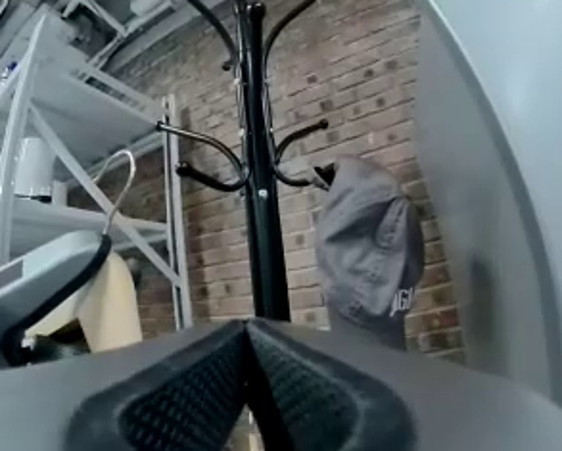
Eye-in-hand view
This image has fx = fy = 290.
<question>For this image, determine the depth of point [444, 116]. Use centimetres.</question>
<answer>38.2 centimetres.</answer>
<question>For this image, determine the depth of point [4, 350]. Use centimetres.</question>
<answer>11.7 centimetres.</answer>
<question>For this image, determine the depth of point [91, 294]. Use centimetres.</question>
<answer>13.8 centimetres.</answer>
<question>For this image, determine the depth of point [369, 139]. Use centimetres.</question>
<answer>88.4 centimetres.</answer>
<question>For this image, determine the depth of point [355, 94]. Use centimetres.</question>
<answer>91.2 centimetres.</answer>
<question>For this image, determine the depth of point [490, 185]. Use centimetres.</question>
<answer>29.6 centimetres.</answer>
